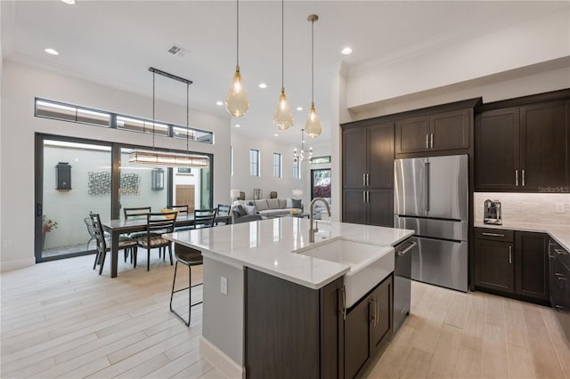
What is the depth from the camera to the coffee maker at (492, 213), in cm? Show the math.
Opposite edges: (492, 199), (492, 224)
Real span parallel to the image plane ≈ 33.9 cm
Span in the image = 224 - 199 = 25 px
Focal length ≈ 240 px
Distance = focal length * real span / span in the image = 240 * 33.9 / 25 = 325.4 cm
